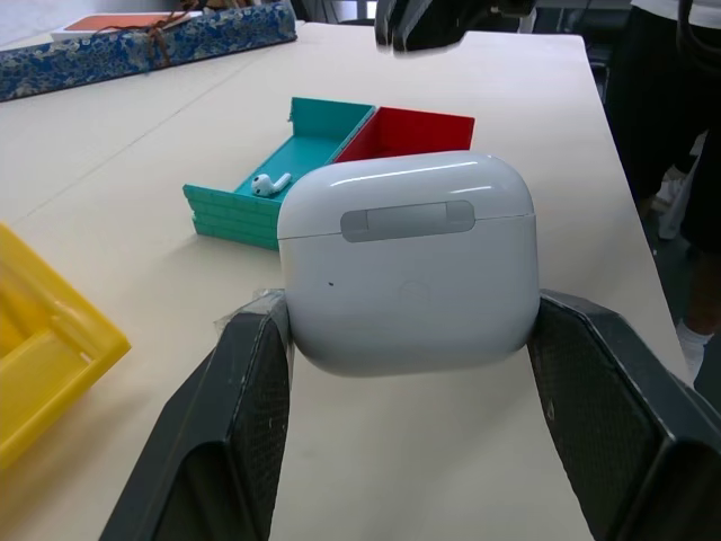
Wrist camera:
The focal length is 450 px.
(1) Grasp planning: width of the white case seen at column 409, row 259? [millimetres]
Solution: Maybe 51 mm.
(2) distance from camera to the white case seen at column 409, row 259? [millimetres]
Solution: 86 mm or so.
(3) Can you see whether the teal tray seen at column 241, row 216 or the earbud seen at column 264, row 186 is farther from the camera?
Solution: Looks like the earbud.
